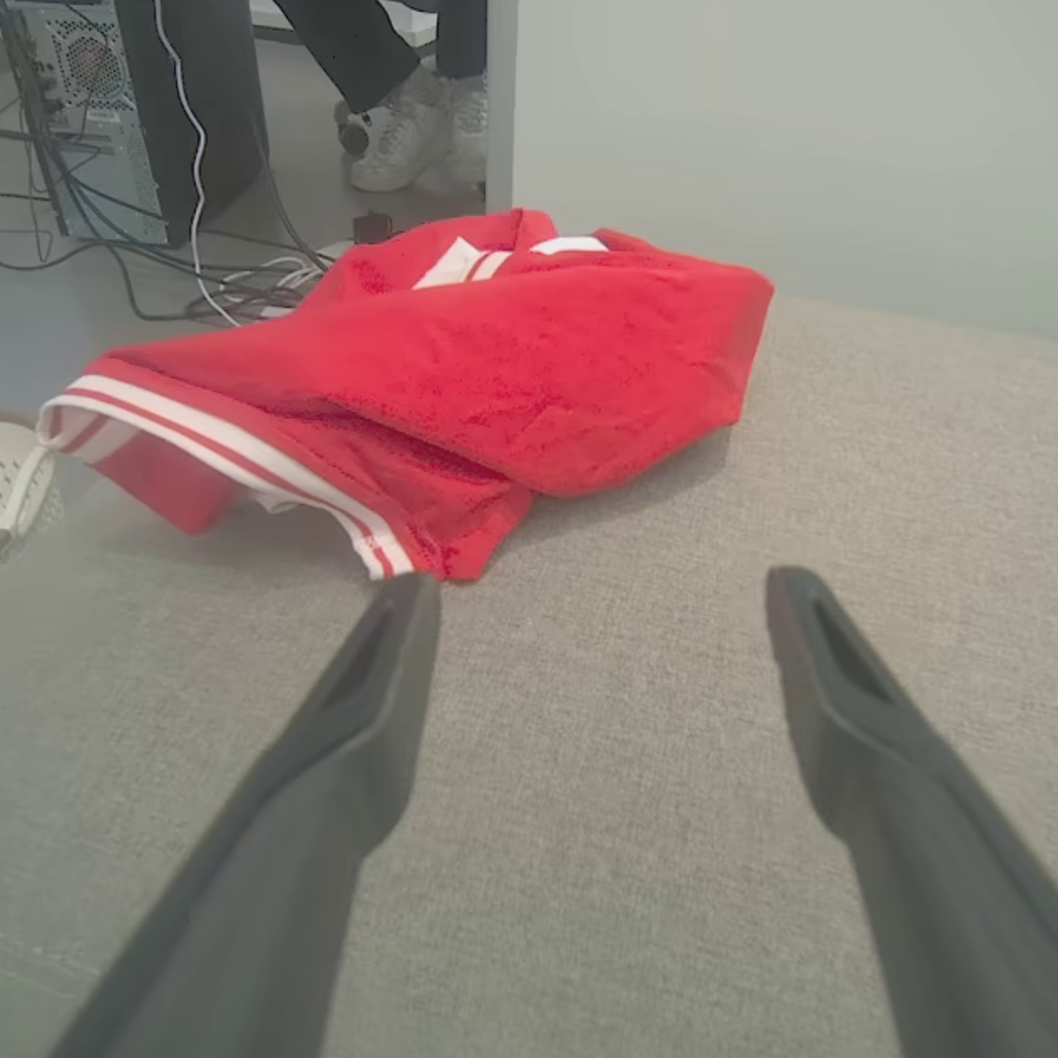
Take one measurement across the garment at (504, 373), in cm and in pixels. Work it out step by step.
Real span: about 24.3 cm
Edge pixels: (164, 520), (750, 269)
Apparent span = sqrt((750 - 164)^2 + (520 - 269)^2) = 637 px
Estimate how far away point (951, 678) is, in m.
0.277
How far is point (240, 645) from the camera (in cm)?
27.7
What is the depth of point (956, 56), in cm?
68.5
